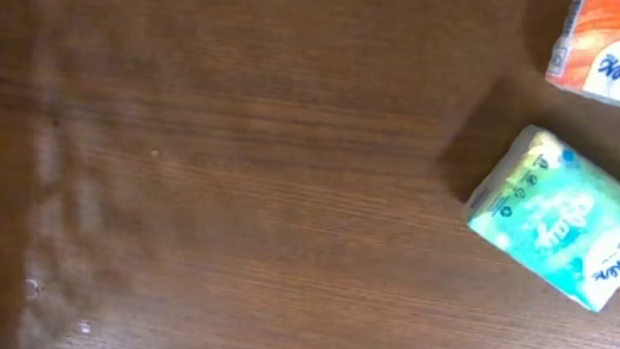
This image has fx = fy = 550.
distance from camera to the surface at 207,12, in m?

It's roughly 0.262 m from the lens.

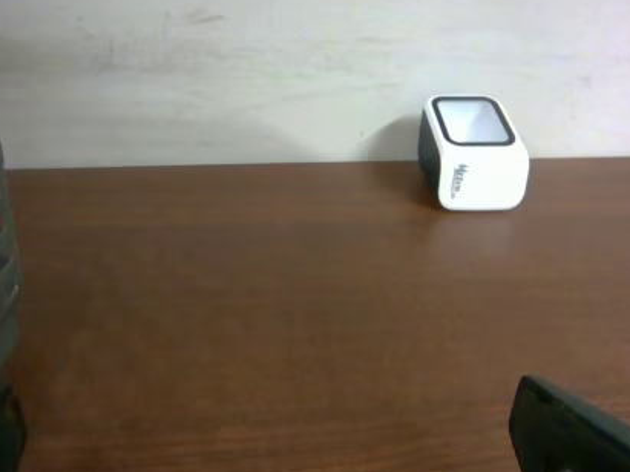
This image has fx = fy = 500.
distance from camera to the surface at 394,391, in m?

It's roughly 0.319 m from the lens.

